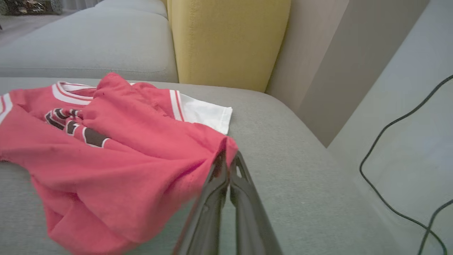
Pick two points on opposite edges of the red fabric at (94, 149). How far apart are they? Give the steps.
Actual span ≈ 21.6 cm
Edge pixels: (41, 198), (163, 89)
Span in pixels = sqrt((163 - 41)^2 + (198 - 89)^2) = 164 px
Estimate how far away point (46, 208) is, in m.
0.15
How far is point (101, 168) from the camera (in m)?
0.14
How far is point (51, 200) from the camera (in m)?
0.14
